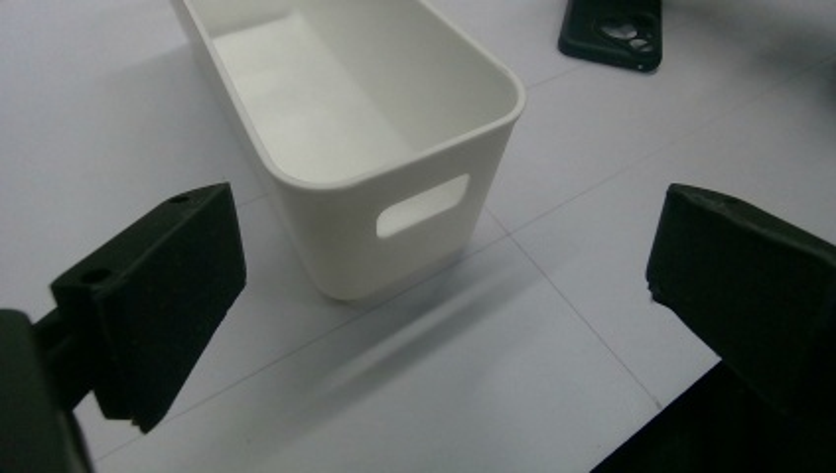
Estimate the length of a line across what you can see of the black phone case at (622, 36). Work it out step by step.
Physical size ≈ 8.2 cm
Opposite edges: (560, 36), (661, 36)
Apparent size = 661 − 560 = 101 px
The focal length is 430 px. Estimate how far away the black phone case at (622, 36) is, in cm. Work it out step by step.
Distance from the camera = focal length × physical size / apparent size = 430 × 8.2 / 101 = 34.9 cm
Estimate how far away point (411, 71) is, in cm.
22.5
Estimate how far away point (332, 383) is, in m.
0.188
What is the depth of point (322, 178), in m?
0.251
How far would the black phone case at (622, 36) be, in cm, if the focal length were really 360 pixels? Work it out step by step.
Distance from the camera = focal length × physical size / apparent size = 360 × 8.2 / 101 = 29.2 cm
